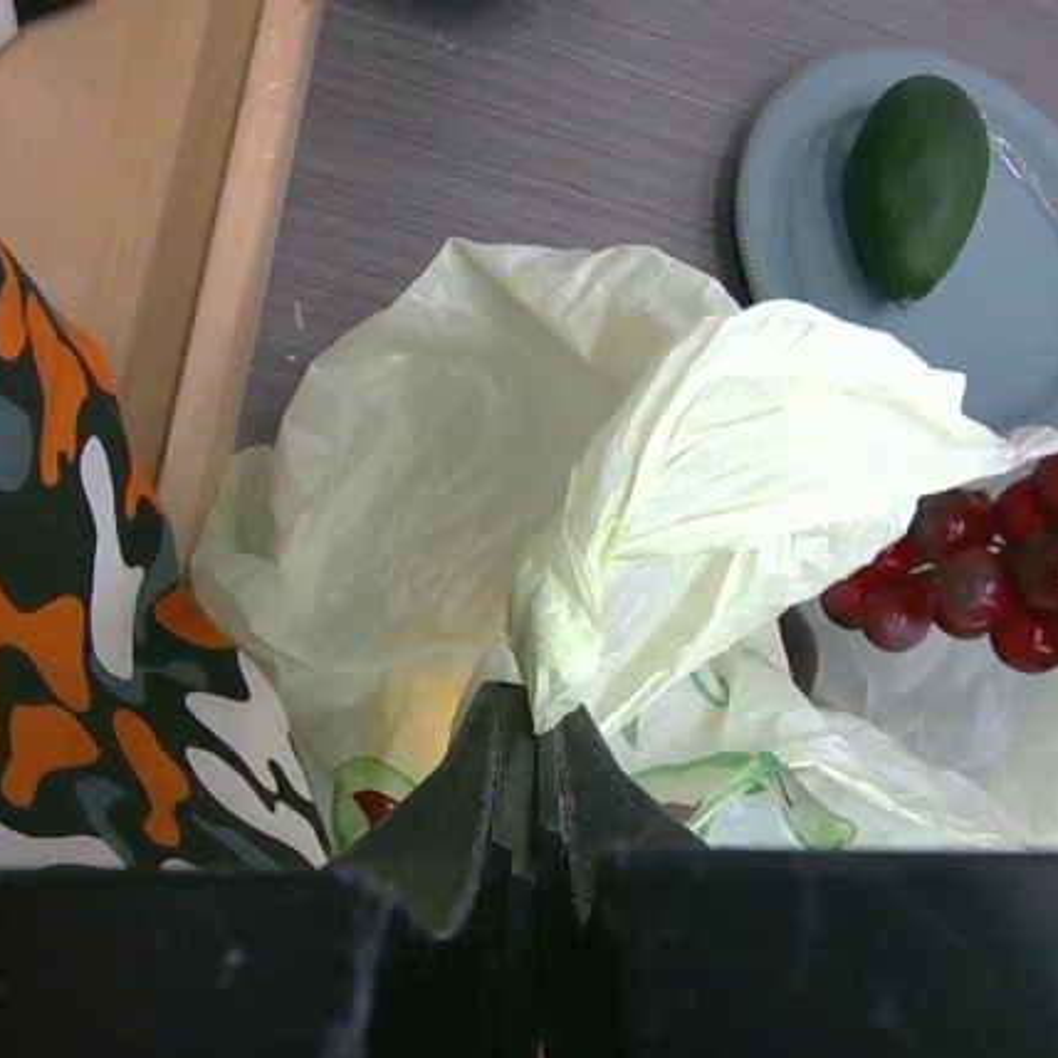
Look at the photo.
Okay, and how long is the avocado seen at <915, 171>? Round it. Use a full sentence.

Measured along its longest side, the avocado seen at <915, 171> is about 0.09 metres.

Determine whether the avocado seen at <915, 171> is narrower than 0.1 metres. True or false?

true

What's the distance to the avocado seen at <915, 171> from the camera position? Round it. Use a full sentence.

The avocado seen at <915, 171> has a depth from the camera of 0.40 metres.

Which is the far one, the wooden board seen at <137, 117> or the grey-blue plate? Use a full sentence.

Comparing how far the wooden board seen at <137, 117> and the grey-blue plate are from the camera, the farther is the grey-blue plate.

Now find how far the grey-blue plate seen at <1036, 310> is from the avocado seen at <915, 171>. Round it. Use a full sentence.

Measured point to point, the avocado seen at <915, 171> and the grey-blue plate seen at <1036, 310> are 0.11 metres apart.

